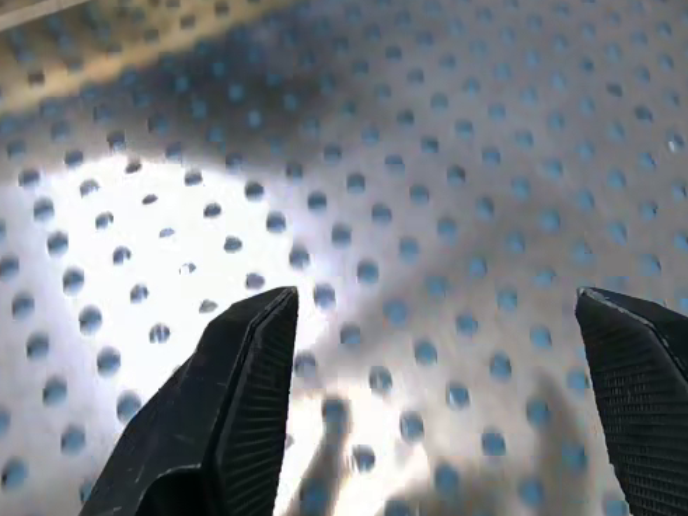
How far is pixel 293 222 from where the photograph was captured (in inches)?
6.77

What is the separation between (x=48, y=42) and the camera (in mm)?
209

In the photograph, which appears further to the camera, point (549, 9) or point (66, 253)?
point (549, 9)

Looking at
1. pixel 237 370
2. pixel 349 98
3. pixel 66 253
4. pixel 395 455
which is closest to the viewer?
pixel 237 370

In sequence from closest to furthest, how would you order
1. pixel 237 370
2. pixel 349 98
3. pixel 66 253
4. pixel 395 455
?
pixel 237 370
pixel 395 455
pixel 66 253
pixel 349 98

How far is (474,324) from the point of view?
0.506 feet

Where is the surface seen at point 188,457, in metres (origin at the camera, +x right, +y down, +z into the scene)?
(-0.017, 0.022, 0.062)

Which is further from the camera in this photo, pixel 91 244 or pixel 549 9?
pixel 549 9

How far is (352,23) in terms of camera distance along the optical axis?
0.217 metres

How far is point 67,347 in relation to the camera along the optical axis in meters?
0.151

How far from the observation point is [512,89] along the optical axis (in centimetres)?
19.9

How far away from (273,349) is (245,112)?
126 mm

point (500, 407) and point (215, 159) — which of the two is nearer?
point (500, 407)

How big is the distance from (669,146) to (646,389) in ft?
0.463

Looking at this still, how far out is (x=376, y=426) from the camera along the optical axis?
5.50 inches

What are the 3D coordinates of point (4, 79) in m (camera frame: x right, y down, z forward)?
(-0.119, -0.063, 0.201)

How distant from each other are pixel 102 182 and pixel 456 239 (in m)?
0.112

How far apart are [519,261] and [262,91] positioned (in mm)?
107

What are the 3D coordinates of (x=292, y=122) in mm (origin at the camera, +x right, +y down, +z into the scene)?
(-17, -46, 192)

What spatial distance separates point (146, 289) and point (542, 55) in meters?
0.164

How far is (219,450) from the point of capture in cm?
6.3

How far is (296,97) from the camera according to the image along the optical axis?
0.197 m
